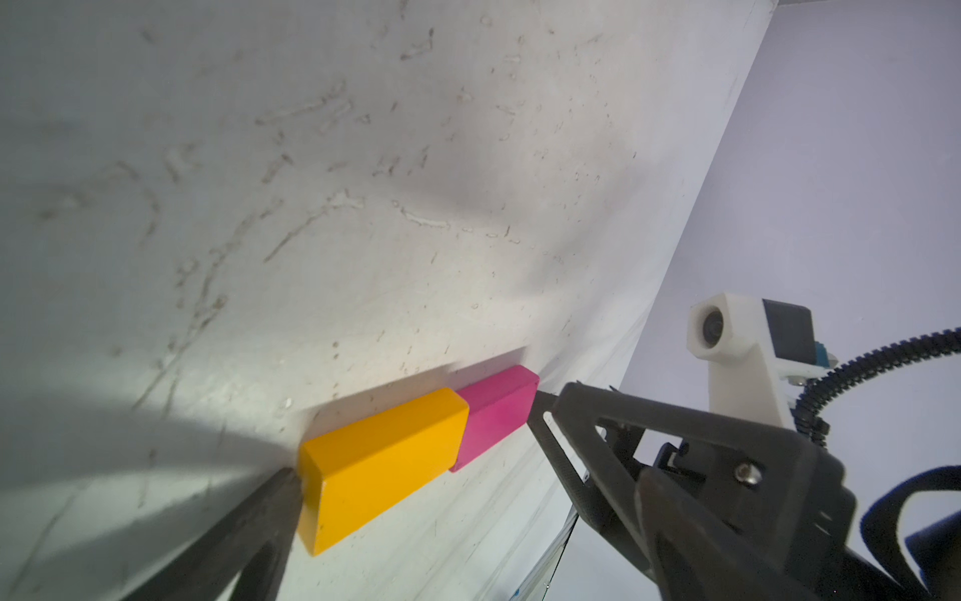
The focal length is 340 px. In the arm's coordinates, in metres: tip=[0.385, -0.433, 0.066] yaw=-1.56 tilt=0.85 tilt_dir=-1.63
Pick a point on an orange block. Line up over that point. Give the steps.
Orange block: pixel (385, 463)
Where the gripper would land: (407, 428)
Error right in the picture ≈ -0.011 m
Error up in the picture ≈ -0.003 m
Picture right, in the arm's axes = (cos(yaw), sin(yaw)) = (cos(-1.56), sin(-1.56)) = (0.011, -1.000)
Picture up, in the arm's axes = (-sin(yaw), cos(yaw)) = (1.000, 0.011)
Move = error right × picture right + error up × picture up = -0.011 × (0.011, -1.000) + (-0.003) × (1.000, 0.011) = (-0.003, 0.011) m
Target = tip + move = (0.385, -0.433) + (-0.003, 0.011) = (0.382, -0.422) m
Distance to move = √((-0.003)² + 0.011²) = 0.011 m
Lined up to begin with (within 0.02 m)? 0.011 < 0.02, so yes
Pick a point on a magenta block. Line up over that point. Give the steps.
Magenta block: pixel (496, 410)
Where the gripper would land: (407, 428)
Error right in the picture ≈ 0.046 m
Error up in the picture ≈ -0.027 m, ignoring height (the point only appears above the landing spot because of the viewpoint)
Picture right, in the arm's axes = (cos(yaw), sin(yaw)) = (cos(-1.56), sin(-1.56)) = (0.011, -1.000)
Picture up, in the arm's axes = (-sin(yaw), cos(yaw)) = (1.000, 0.011)
Move = error right × picture right + error up × picture up = 0.046 × (0.011, -1.000) + (-0.027) × (1.000, 0.011) = (-0.026, -0.046) m
Target = tip + move = (0.385, -0.433) + (-0.026, -0.046) = (0.359, -0.479) m
Distance to move = √((-0.026)² + (-0.046)²) = 0.053 m
Lined up to begin with (within 0.02 m)? 0.053 ≥ 0.02, so no
